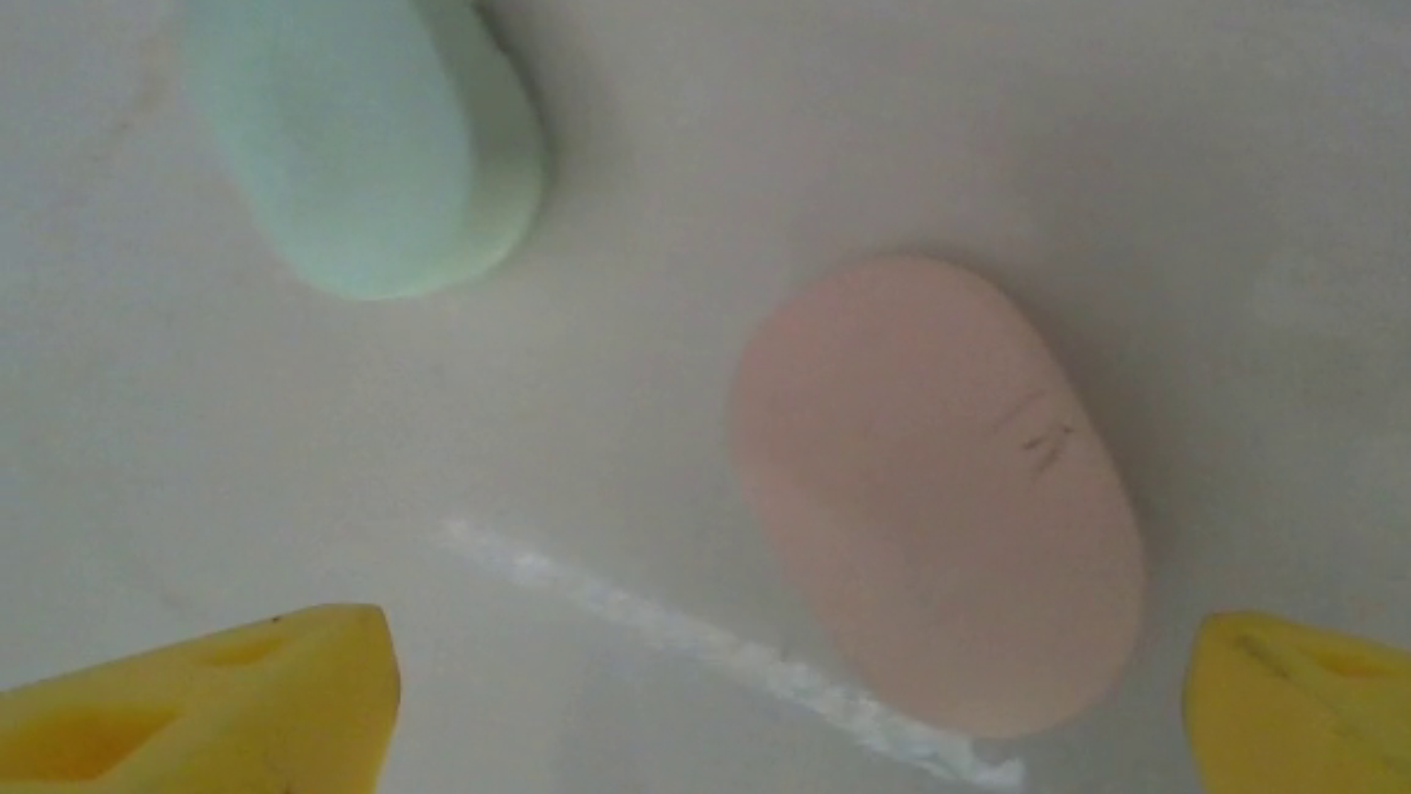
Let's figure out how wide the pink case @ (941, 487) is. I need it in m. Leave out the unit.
0.041
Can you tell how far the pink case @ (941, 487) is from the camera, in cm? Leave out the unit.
11.1
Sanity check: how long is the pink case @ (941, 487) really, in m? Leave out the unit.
0.060
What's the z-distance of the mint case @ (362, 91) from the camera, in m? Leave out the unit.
0.125
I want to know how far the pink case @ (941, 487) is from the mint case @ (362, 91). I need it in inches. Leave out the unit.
3.5
